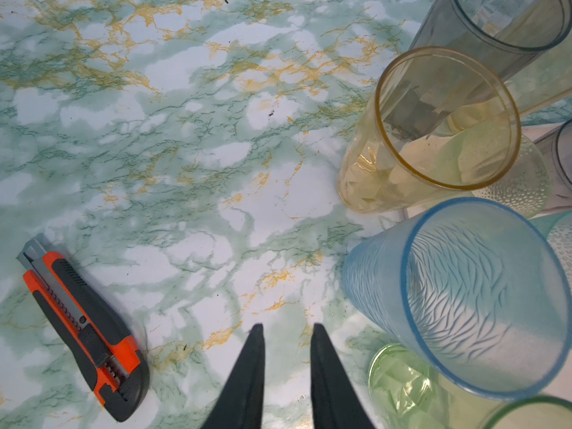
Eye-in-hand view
Input: How long is the box cutter near (x=91, y=328) in reality, in m? Roughly is fine. Use a full sentence.
Output: Physically, the box cutter near (x=91, y=328) is about 0.16 m in length.
Input: How far off is the box cutter near (x=91, y=328) from whoever took this picture, in m? Roughly is fine. Use a full sentence.
Output: The z-distance from the camera to the box cutter near (x=91, y=328) is 0.22 m.
